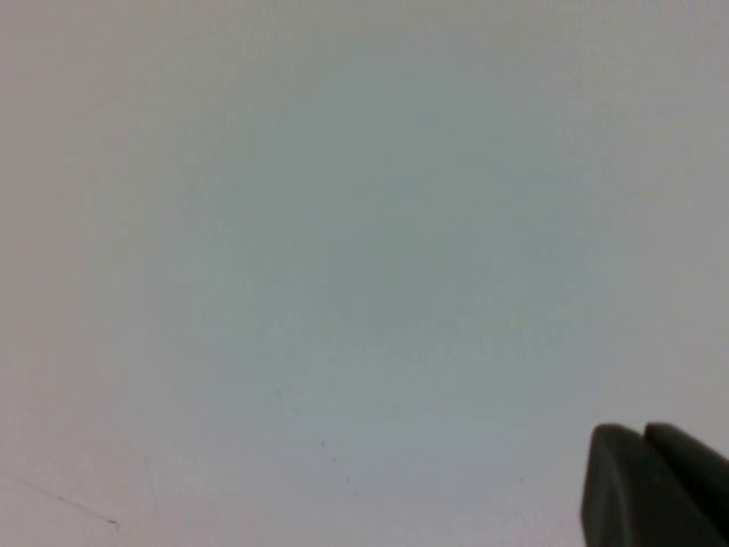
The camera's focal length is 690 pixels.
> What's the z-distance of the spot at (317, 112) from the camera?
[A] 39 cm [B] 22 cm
A
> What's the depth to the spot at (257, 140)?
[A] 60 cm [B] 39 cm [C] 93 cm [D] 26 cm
B
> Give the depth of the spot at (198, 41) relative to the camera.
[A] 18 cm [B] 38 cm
B
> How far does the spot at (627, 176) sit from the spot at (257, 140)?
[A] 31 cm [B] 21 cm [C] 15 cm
B
